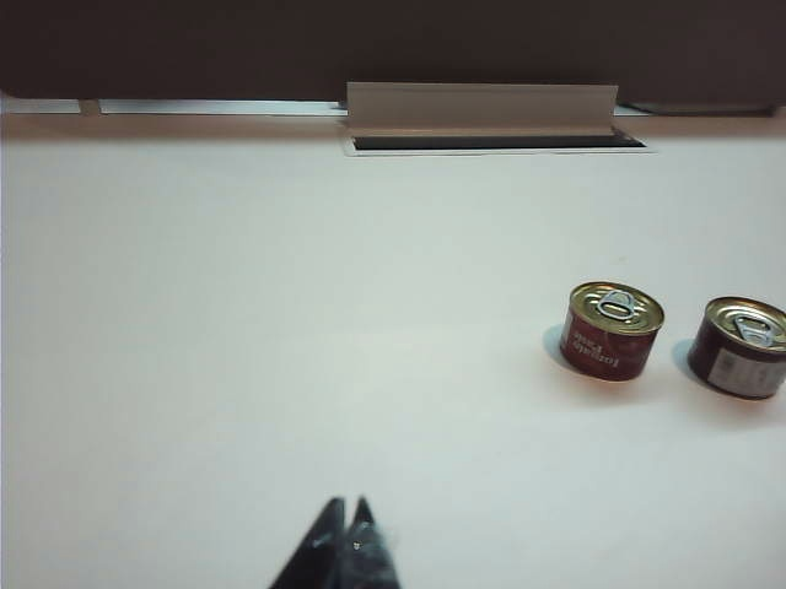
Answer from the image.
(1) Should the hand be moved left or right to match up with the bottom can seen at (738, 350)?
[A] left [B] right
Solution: B
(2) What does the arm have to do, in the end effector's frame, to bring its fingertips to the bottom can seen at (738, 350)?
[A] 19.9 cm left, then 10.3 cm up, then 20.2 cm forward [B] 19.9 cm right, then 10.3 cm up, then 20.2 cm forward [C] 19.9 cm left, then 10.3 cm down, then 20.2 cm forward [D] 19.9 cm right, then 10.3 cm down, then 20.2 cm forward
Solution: D
